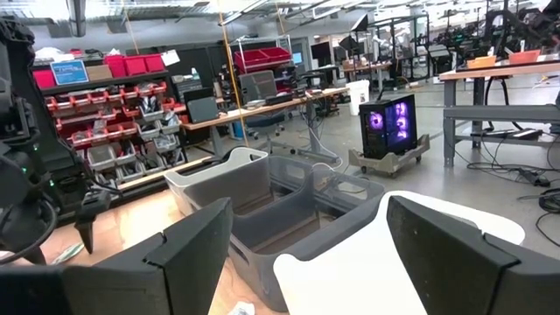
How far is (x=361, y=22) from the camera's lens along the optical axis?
4.407 metres

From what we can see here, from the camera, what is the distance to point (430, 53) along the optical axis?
4.149 meters

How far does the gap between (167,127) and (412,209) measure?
204.0 cm

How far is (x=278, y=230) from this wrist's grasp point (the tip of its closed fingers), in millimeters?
360

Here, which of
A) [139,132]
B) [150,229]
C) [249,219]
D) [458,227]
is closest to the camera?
[458,227]

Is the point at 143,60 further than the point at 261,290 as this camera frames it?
Yes

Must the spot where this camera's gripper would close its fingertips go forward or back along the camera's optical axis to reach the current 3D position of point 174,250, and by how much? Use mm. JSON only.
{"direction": "back", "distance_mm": 45}

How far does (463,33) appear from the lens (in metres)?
4.002

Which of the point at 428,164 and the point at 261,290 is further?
the point at 428,164

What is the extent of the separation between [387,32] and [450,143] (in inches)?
114.42

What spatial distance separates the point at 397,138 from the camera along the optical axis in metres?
2.265

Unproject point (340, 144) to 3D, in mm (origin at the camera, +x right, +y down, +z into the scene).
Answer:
(640, -148, 2997)

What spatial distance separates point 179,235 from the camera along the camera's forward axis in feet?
0.235

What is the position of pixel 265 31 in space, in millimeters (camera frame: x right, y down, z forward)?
(-230, -1992, 4434)

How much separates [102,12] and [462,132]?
4469mm

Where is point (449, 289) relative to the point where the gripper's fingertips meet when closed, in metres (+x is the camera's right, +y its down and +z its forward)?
(0.033, 0.015, -0.037)

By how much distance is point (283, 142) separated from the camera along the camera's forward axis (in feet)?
11.228

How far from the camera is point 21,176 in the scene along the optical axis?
0.345 metres

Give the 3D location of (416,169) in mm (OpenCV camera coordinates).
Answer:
(1125, 86, 2322)

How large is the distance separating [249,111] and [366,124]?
941 millimetres

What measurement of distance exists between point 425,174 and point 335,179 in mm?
2046

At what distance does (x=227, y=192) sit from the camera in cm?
54.1

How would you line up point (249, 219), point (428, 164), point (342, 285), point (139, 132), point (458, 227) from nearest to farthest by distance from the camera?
point (458, 227)
point (342, 285)
point (249, 219)
point (139, 132)
point (428, 164)

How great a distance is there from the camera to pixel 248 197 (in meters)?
0.573

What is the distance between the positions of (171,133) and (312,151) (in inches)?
55.15

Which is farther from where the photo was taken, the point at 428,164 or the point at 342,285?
the point at 428,164

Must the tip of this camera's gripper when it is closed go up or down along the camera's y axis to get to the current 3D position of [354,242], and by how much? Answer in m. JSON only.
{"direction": "down", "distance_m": 0.066}
